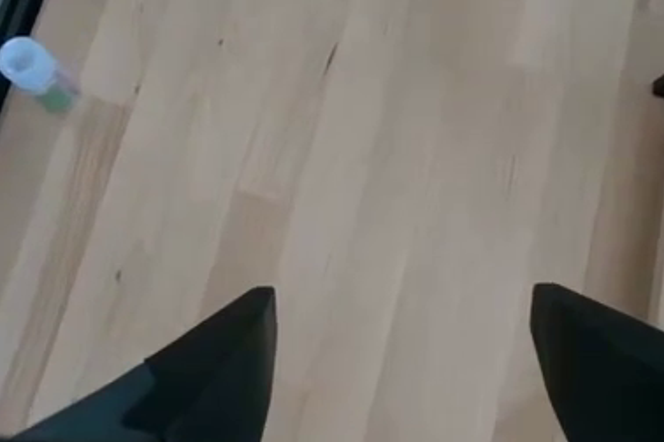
> Teleop check — nudging the hand 30 inches forward, would it still be short of the single bottle seen at [28, 67]?
[A] No [B] Yes
[A]
> The single bottle seen at [28, 67] is the target. How far do I shift sideways and vertically to align?
[A] left: 9.1 inches, up: 0.5 inches [B] right: 9.1 inches, up: 0.5 inches
[A]
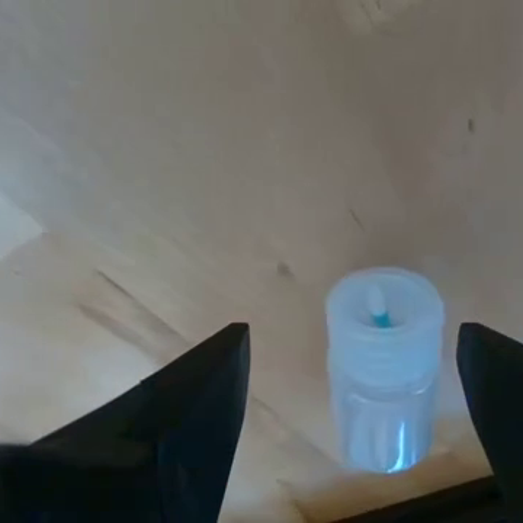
> Teleop check — nudging the hand 0.4 inches forward, would it still be short of the small whitish medicine bottle seen at [382, 368]?
[A] No [B] Yes
[B]
> The small whitish medicine bottle seen at [382, 368] is the target. How far do I shift sideways and vertically to align?
[A] right: 0.4 inches, up: 0.9 inches [B] right: 0.4 inches, down: 0.9 inches
[B]
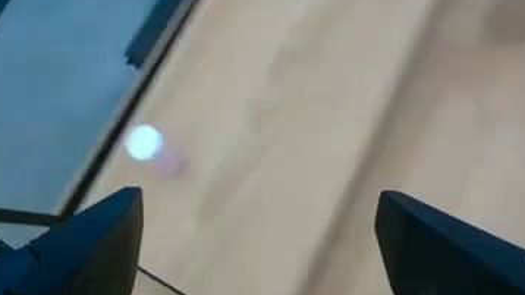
> Teleop check — nudging the hand 4 inches forward, would it still be short of the pink-topped bottle seen at [144, 146]?
[A] No [B] Yes
[B]
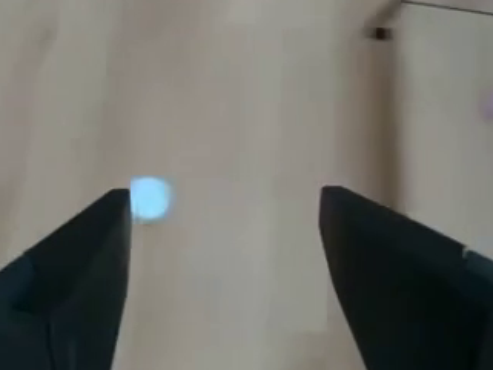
> Teleop check — nudging the hand 3 inches forward, would it still be short of the small yellow-topped plastic medicine bottle seen at [148, 200]?
[A] No [B] Yes
[B]
